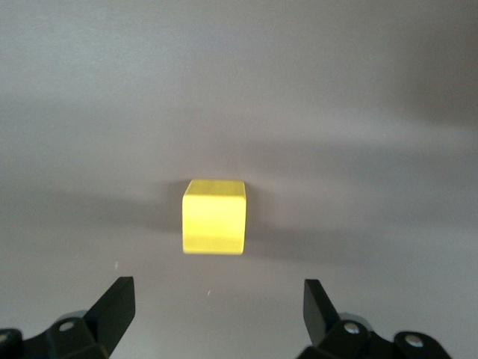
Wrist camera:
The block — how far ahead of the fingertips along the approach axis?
approx. 68 mm
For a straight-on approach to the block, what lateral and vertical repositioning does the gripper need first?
9 mm left; 23 mm up
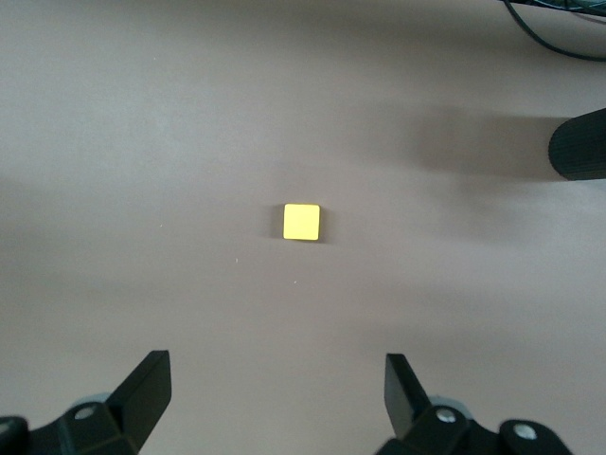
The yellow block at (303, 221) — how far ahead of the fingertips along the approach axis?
approx. 365 mm
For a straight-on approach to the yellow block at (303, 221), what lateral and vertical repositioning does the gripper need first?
11 mm right; 29 mm up
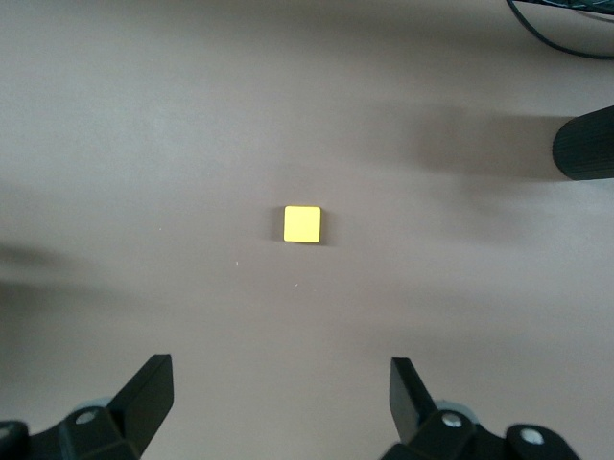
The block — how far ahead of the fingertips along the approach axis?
approx. 365 mm
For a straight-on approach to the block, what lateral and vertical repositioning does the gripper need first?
5 mm right; 27 mm up
